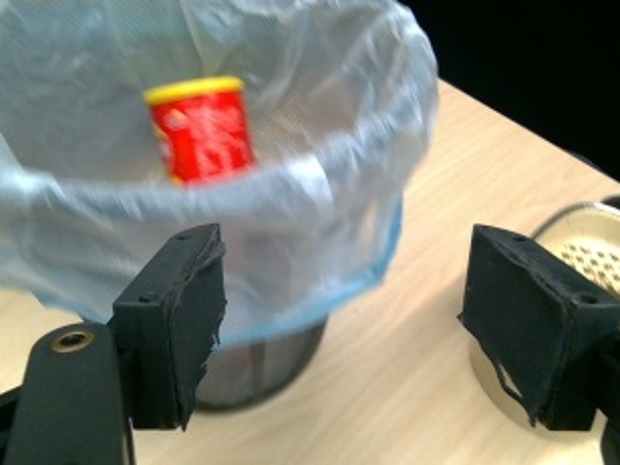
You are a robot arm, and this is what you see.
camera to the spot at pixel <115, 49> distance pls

Roughly 28.7 centimetres.

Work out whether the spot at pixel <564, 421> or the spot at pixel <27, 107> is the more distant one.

The spot at pixel <27, 107>.

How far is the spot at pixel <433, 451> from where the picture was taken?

Roughly 34.8 centimetres.

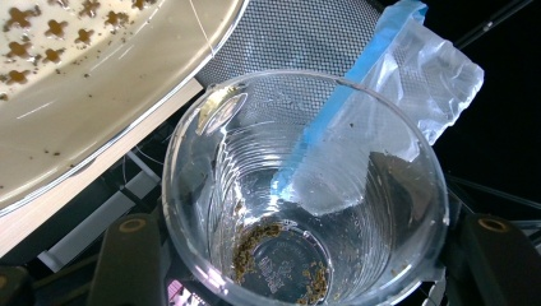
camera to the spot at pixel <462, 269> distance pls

Roughly 6.3 centimetres.

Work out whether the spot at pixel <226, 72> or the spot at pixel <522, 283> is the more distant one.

The spot at pixel <226, 72>.

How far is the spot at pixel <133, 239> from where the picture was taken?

Roughly 5.9 centimetres.

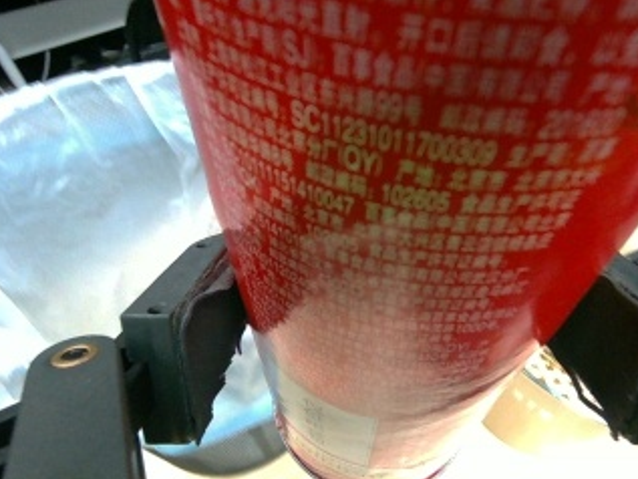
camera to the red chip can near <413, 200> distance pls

Roughly 4.3 centimetres.

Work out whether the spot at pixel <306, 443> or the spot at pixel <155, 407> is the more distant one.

The spot at pixel <306, 443>.

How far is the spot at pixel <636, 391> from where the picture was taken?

Roughly 6.9 centimetres.

